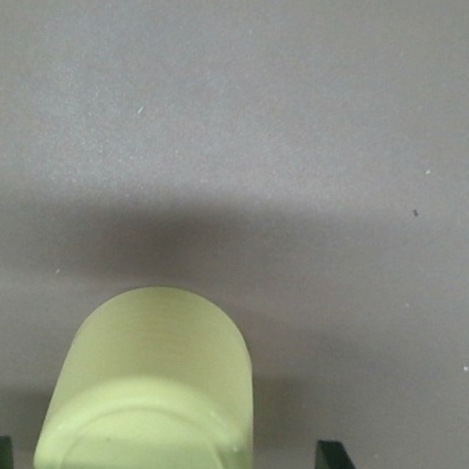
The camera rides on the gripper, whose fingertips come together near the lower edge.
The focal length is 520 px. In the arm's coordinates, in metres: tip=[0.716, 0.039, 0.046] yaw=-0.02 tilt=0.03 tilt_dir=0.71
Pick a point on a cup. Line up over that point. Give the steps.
Cup: at (146, 431)
Spot straight below the gripper: (168, 453)
Offset right in the image ≈ -0.003 m
Offset up in the image ≈ 0.023 m
Image right, in the arm's axes = (cos(yaw), sin(yaw)) = (cos(-0.02), sin(-0.02)) = (1.000, -0.020)
Image up, in the arm's axes = (-sin(yaw), cos(yaw)) = (0.020, 1.000)
Move = offset right * image right + offset up * image up = -0.003 * (1.000, -0.020) + 0.023 * (0.020, 1.000) = (-0.003, 0.023) m
Target = tip + move = (0.716, 0.039) + (-0.003, 0.023) = (0.713, 0.062) m
Distance to move = sqrt((-0.003)^2 + 0.023^2) = 0.023 m
Lined up to begin with (within 0.02 m)? 0.023 >= 0.02, so no
